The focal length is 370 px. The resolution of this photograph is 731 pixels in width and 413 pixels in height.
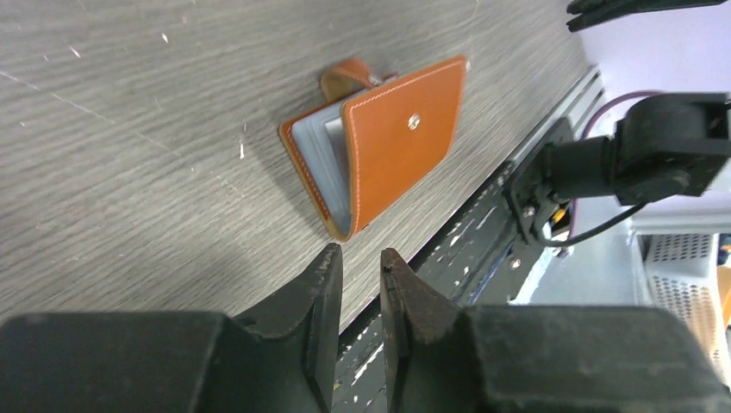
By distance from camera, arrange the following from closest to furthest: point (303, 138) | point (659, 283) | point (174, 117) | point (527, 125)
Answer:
point (174, 117), point (303, 138), point (527, 125), point (659, 283)

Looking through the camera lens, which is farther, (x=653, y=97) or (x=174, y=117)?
(x=653, y=97)

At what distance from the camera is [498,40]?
372 millimetres

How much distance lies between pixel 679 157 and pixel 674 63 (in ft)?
1.16

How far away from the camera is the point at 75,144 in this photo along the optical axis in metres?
0.14

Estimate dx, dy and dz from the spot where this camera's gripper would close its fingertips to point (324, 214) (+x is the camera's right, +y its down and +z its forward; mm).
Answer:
(-20, -15, 58)

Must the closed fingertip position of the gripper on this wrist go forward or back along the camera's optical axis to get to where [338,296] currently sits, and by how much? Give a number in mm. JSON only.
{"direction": "back", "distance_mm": 34}

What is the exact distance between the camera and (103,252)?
0.14m

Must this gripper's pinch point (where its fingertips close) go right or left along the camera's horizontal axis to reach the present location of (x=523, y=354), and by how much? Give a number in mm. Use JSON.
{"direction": "right", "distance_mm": 16}

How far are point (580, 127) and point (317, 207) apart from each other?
47.3cm

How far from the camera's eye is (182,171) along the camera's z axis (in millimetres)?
161

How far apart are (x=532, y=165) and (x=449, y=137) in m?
0.18

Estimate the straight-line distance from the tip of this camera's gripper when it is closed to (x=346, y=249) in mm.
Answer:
72

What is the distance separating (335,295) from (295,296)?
19mm

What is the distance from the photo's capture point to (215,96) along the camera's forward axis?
174 mm

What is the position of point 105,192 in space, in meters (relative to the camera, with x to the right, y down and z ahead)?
(-0.100, -0.006, 0.142)

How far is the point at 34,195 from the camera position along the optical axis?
0.13 m

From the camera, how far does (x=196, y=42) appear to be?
16.9 cm

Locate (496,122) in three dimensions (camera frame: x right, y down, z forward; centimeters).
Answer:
(12.6, -8.3, 35.7)

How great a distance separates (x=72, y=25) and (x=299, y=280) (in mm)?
133

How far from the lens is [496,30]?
0.37 metres

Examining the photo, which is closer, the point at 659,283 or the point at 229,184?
the point at 229,184

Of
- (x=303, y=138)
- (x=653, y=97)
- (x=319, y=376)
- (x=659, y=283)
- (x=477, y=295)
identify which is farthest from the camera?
(x=659, y=283)

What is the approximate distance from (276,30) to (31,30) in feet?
0.34

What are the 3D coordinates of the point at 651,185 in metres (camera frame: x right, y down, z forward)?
(0.246, -0.020, 0.317)

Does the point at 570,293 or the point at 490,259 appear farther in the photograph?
the point at 570,293

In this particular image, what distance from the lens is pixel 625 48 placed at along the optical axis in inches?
22.10
